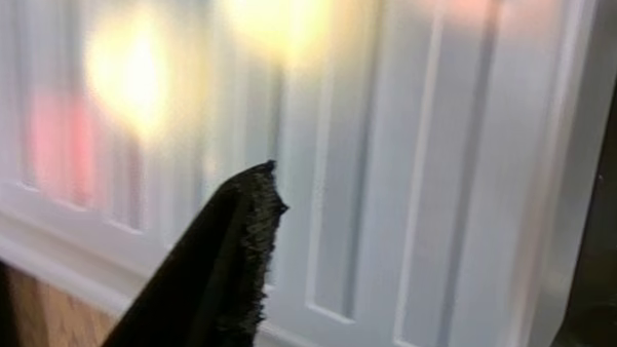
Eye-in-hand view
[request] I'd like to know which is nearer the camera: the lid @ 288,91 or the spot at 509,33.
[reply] the spot at 509,33
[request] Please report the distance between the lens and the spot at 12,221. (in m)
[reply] approx. 0.300 m
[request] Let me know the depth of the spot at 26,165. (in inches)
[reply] approx. 11.5 in
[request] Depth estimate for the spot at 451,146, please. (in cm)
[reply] approx. 18.6 cm
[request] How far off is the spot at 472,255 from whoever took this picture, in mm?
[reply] approx. 191 mm
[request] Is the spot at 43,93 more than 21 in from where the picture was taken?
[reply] no
